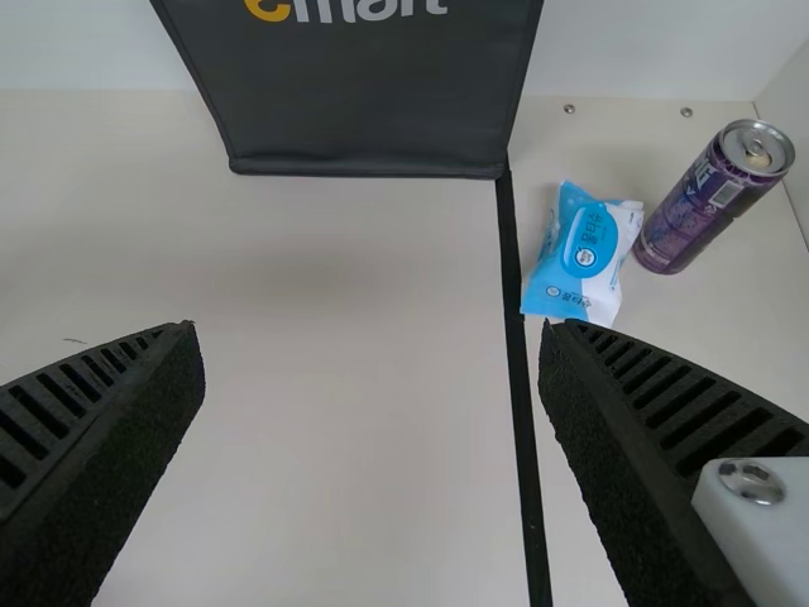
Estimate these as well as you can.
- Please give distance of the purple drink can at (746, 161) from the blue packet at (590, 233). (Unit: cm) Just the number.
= 12.6
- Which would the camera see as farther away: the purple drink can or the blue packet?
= blue packet
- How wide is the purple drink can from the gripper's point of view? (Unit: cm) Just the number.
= 5.2
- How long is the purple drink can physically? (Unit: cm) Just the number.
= 15.7
